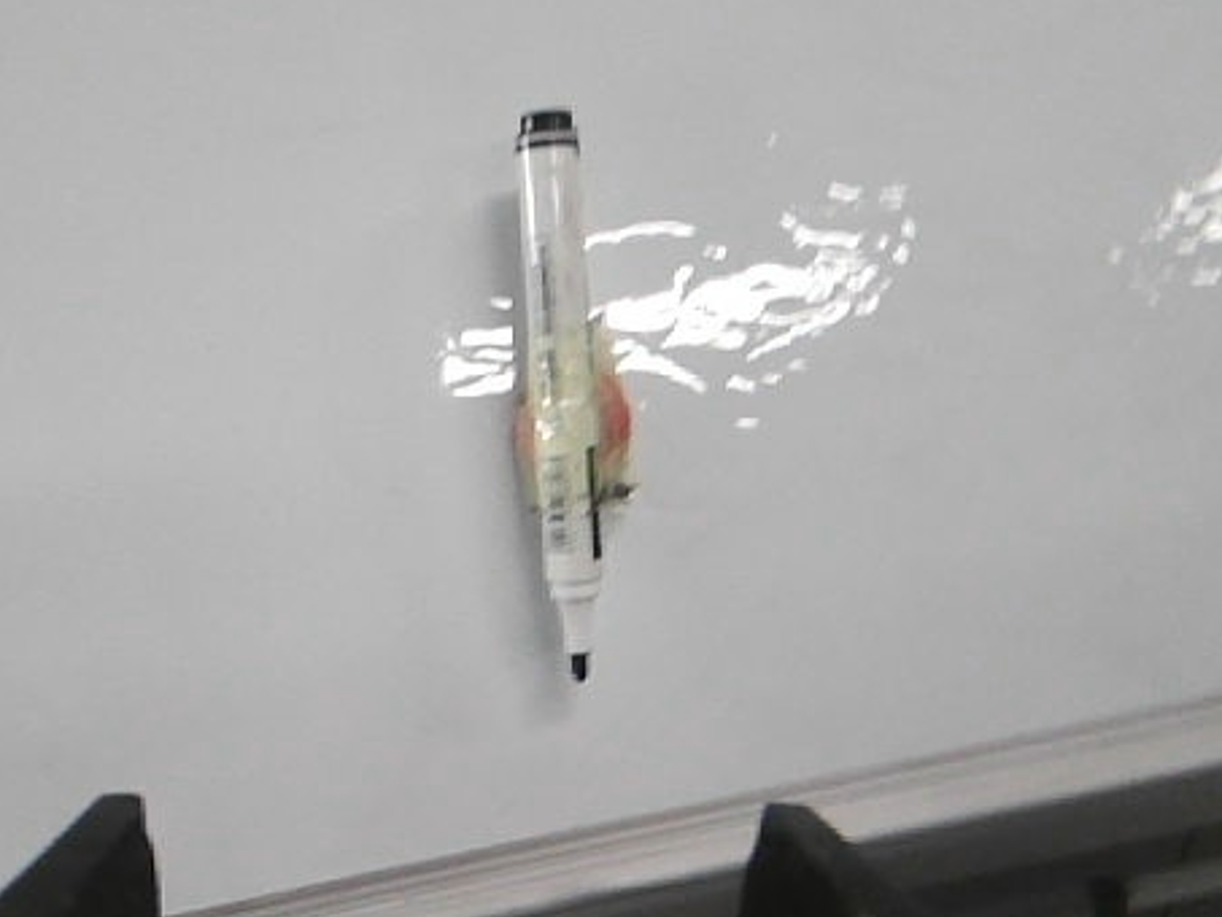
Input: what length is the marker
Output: approximately 13.9 centimetres
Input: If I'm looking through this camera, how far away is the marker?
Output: approximately 31.7 centimetres
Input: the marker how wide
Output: approximately 1.7 centimetres
